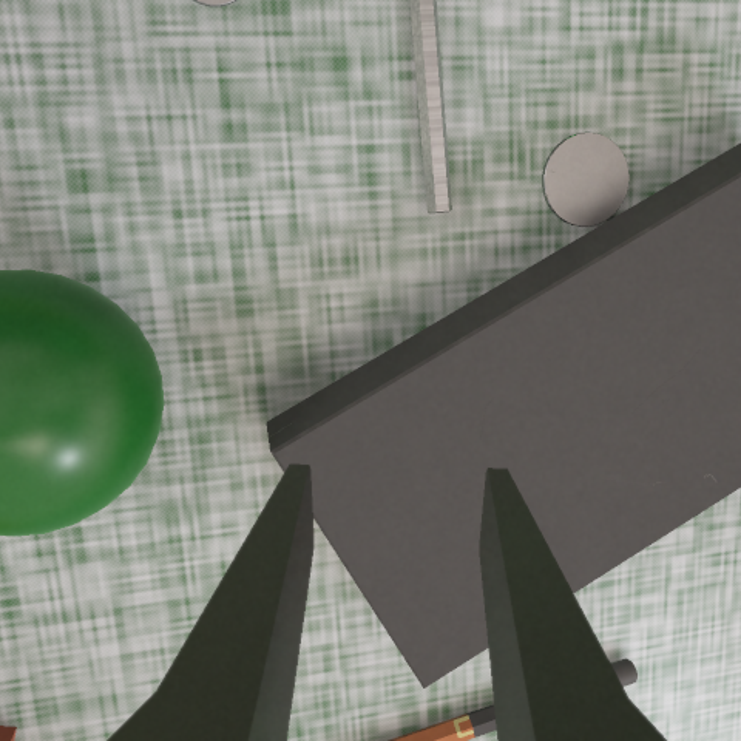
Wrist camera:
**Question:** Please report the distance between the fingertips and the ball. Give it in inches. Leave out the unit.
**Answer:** 3.0

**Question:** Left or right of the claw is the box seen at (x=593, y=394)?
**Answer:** right

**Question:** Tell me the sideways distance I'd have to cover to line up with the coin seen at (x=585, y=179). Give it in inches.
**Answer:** 2.0 right

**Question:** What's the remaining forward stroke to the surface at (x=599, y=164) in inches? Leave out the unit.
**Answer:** 5.0

